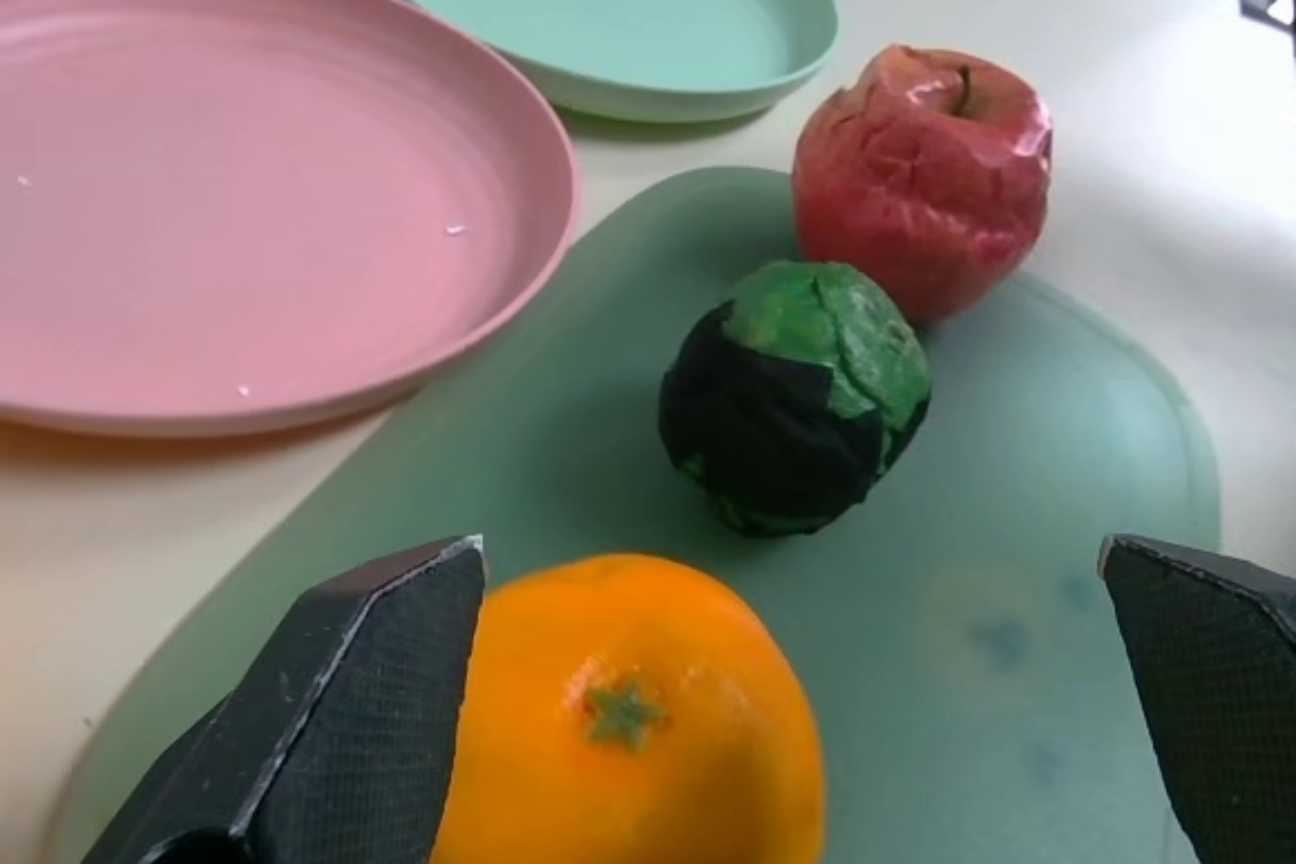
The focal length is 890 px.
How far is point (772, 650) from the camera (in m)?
0.143
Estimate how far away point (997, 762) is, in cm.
19.6
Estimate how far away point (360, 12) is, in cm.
28.9
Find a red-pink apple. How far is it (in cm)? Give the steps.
Position in the image: (926, 161)
Edge pixels: (818, 110), (1034, 241)
Apparent size = √((1034 - 818)² + (241 - 110)²) = 253 px
True size ≈ 7.3 cm
Distance from the camera = focal length × true size / apparent size = 890 × 7.3 / 253 = 25.7 cm
